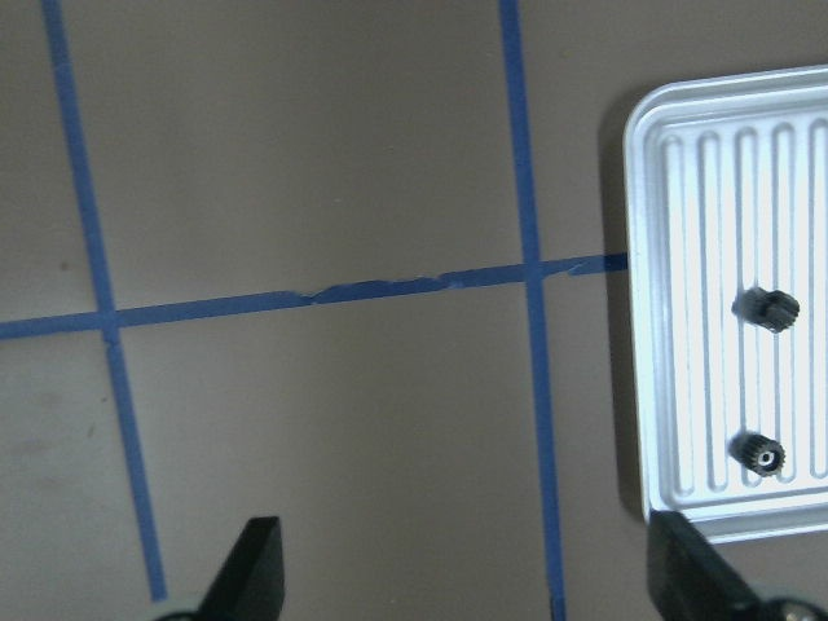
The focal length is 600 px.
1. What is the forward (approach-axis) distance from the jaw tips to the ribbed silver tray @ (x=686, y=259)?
~18.4 centimetres.
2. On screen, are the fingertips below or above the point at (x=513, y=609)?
Above.
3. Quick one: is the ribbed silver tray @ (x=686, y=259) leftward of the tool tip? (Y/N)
N.
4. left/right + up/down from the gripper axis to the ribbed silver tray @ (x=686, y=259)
Right by 13.8 centimetres; up by 6.6 centimetres.
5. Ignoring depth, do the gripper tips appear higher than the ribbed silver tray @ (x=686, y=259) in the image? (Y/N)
N.
